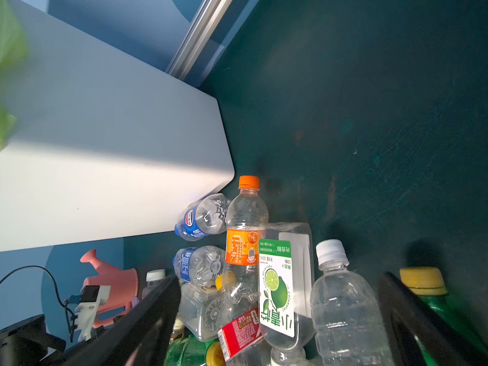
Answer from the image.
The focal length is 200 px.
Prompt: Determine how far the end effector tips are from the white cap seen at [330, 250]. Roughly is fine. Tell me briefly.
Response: 140 mm away.

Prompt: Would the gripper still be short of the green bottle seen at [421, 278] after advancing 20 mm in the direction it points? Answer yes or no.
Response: yes

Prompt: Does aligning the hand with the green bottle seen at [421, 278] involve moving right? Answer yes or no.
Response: yes

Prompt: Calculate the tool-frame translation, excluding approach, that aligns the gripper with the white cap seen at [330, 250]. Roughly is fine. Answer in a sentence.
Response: In the gripper's frame, pointing the fingers straight at the white cap seen at [330, 250] calls for a shift of 65 mm to the right and 82 mm down.

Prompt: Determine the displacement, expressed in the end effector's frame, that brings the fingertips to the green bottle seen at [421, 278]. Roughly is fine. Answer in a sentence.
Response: Shift 123 mm to the right, 60 mm down and 47 mm forward.

